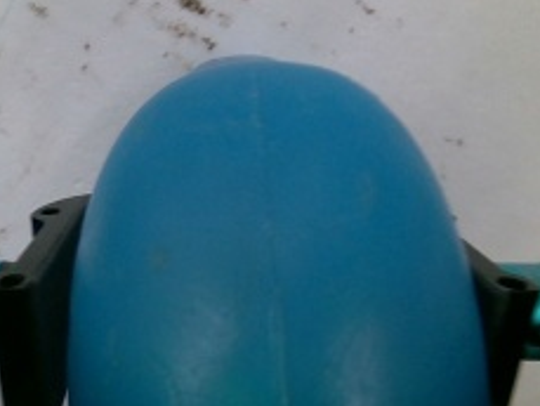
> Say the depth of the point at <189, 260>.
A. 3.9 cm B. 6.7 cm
B
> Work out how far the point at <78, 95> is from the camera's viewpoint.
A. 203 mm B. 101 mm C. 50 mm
A
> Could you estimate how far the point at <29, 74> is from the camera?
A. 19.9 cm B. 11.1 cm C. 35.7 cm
A
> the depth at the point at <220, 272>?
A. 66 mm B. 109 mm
A
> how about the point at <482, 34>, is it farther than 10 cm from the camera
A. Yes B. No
A
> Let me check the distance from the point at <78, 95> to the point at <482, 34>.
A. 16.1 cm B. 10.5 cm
A
